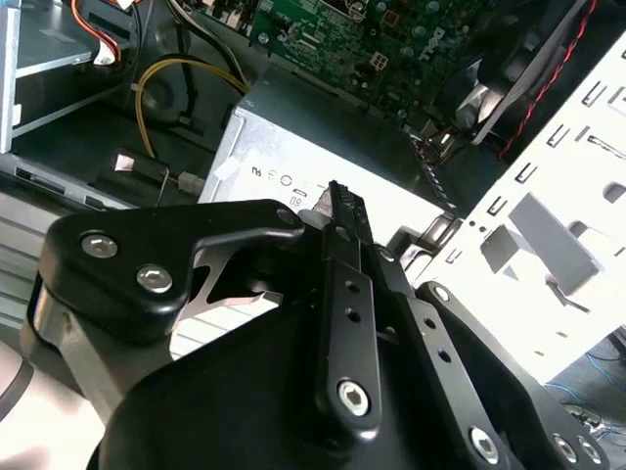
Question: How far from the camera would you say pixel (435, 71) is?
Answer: 31.5cm.

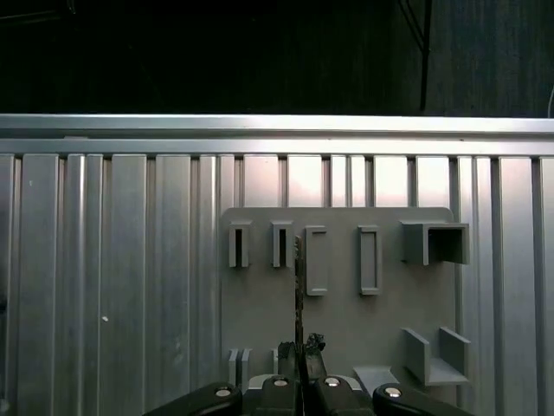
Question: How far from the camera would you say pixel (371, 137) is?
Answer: 31.8cm.

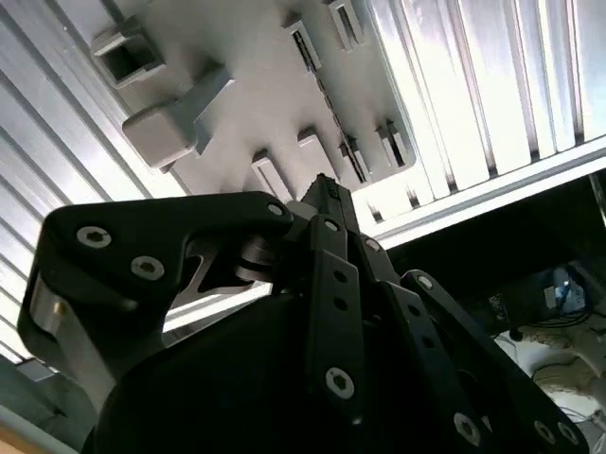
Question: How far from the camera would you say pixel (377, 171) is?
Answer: 35.5cm.

